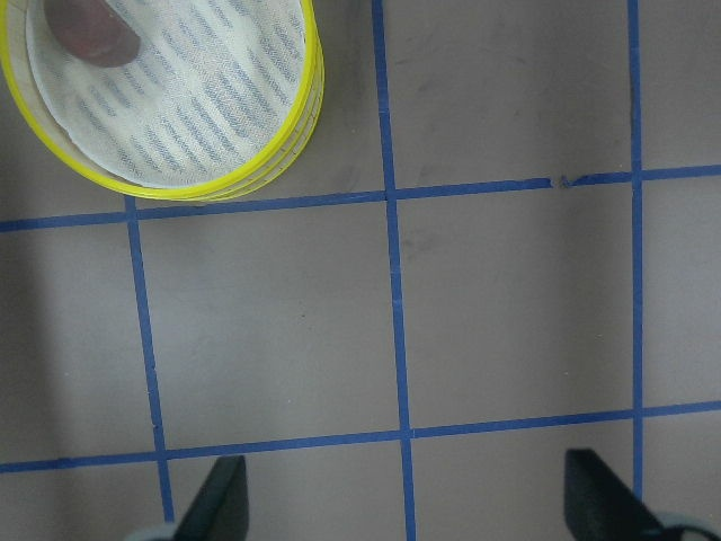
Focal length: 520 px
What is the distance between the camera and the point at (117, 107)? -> 394mm
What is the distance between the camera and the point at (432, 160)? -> 491mm
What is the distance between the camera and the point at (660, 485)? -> 543mm
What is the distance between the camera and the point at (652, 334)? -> 522mm
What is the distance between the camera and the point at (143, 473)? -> 522mm
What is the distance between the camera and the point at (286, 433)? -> 522mm
